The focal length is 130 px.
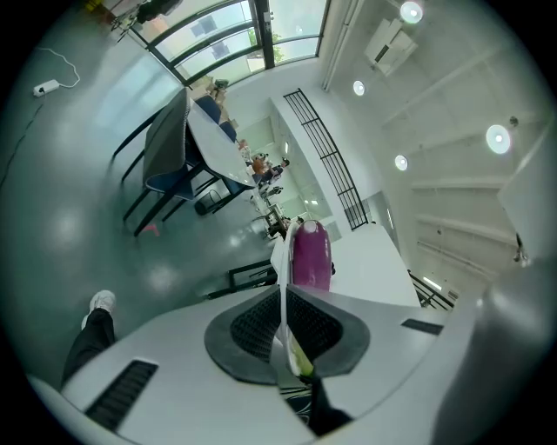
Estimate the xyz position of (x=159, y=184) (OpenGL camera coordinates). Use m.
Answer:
(-0.668, 0.204, -0.562)

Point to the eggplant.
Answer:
(311, 254)

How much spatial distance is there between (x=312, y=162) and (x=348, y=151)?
1642mm

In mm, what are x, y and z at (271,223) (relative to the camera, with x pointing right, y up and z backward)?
(-253, -66, -3809)

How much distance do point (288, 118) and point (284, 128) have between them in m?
0.722

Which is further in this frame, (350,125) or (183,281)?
(350,125)

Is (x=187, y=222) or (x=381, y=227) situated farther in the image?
(x=381, y=227)

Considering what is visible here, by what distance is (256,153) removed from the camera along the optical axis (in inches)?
322.65

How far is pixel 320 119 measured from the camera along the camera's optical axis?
14.093 feet

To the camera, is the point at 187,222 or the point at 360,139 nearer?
the point at 187,222

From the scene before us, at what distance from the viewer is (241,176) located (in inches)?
43.07

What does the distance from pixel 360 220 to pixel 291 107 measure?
5414mm

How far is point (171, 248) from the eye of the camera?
2.994 feet

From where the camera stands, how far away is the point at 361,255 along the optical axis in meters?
3.411

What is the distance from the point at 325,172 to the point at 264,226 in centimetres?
301.8

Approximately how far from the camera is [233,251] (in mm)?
1891

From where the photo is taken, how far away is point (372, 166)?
456.8cm

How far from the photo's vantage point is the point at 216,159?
2.218ft
